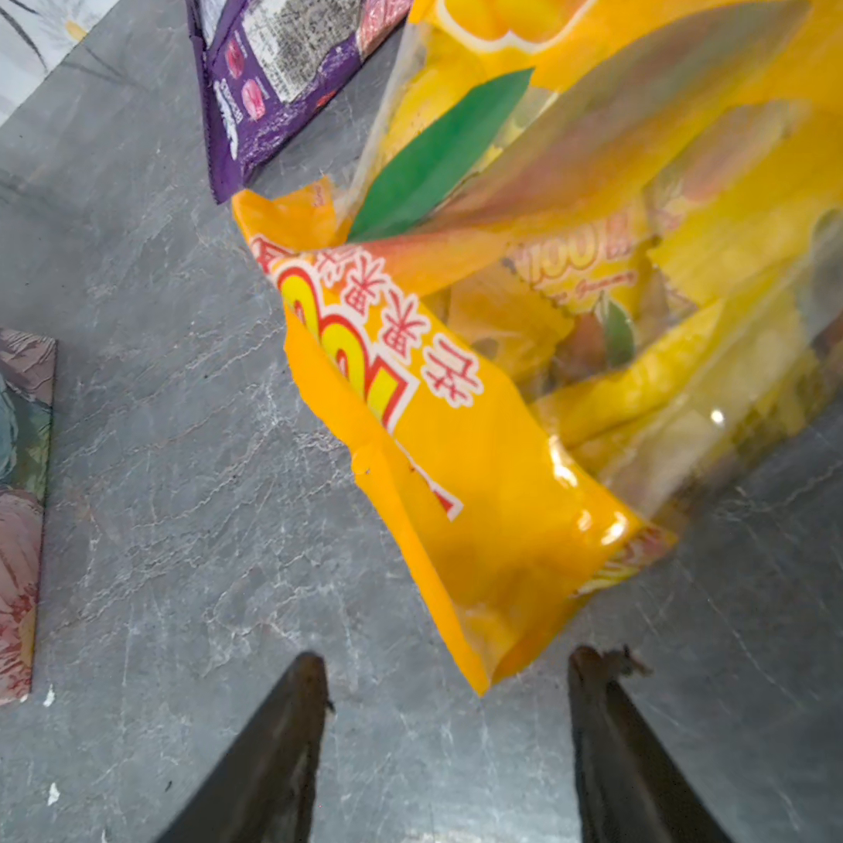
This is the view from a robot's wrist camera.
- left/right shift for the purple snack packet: 61 mm left
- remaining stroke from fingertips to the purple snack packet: 214 mm
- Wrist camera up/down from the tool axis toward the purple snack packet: up
